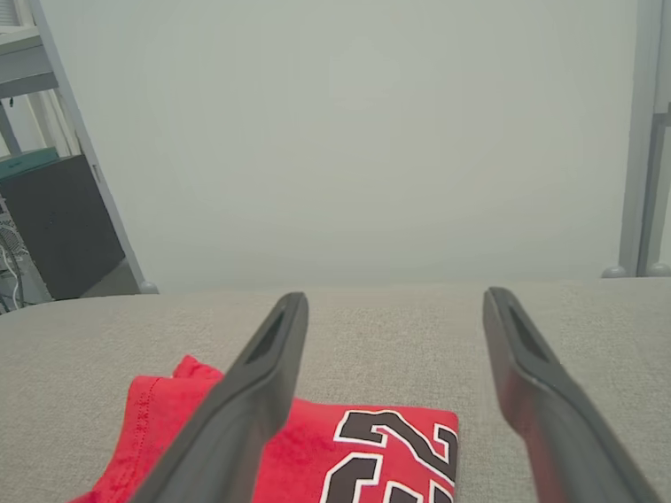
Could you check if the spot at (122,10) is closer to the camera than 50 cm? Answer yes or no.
No.
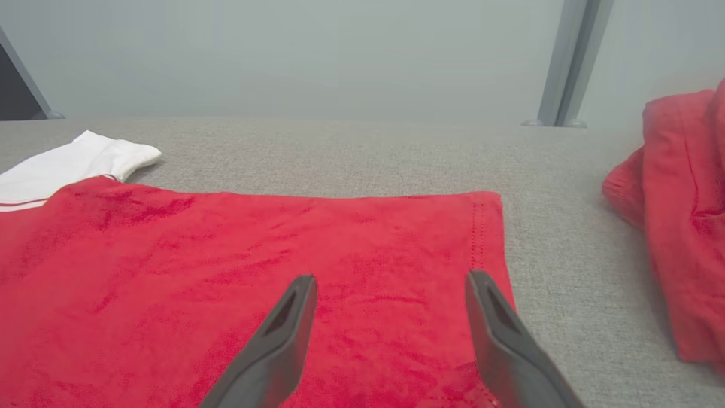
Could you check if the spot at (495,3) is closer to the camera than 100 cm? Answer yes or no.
Yes.
